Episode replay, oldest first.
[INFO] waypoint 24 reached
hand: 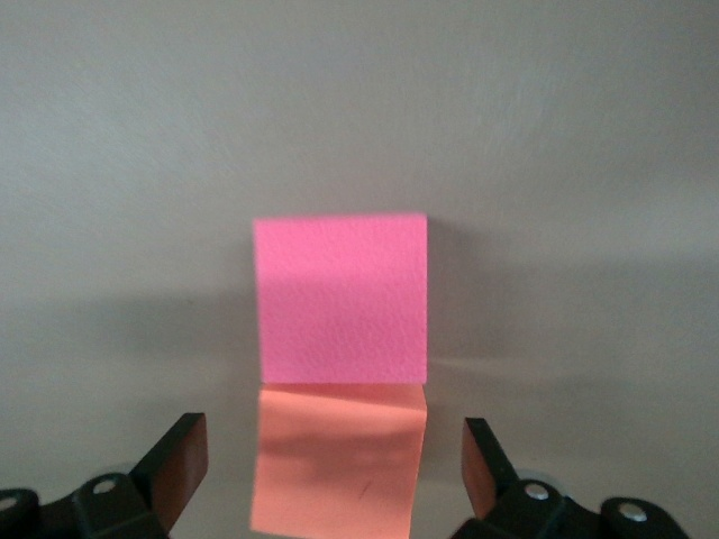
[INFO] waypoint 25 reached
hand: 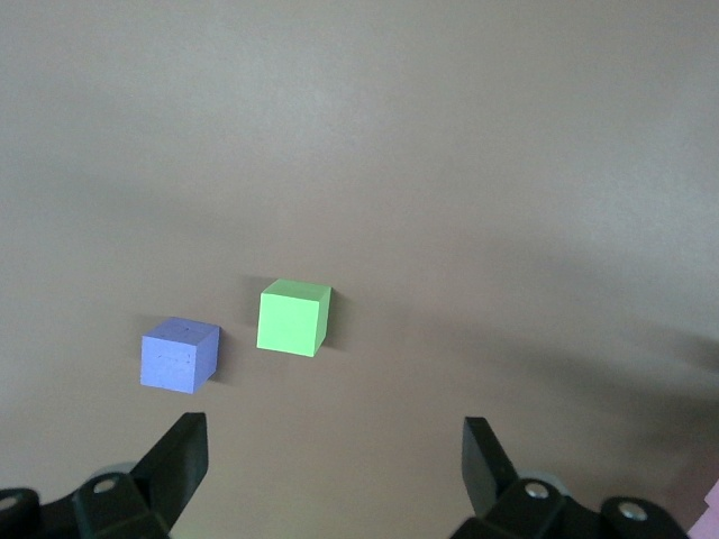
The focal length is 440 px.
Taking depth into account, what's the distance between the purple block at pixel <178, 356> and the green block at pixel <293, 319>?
13.9 centimeters.
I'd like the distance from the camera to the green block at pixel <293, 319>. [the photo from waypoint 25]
43.7 centimeters.
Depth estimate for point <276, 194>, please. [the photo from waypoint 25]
47.0 centimeters.
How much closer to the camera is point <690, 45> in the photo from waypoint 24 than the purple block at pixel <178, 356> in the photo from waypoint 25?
28.4 centimeters.
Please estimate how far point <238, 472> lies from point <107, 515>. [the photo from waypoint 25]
52.2 centimeters.
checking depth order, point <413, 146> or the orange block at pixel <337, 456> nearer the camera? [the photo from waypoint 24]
The orange block at pixel <337, 456>.
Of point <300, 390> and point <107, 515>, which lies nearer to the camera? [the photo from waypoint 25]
Point <107, 515>.
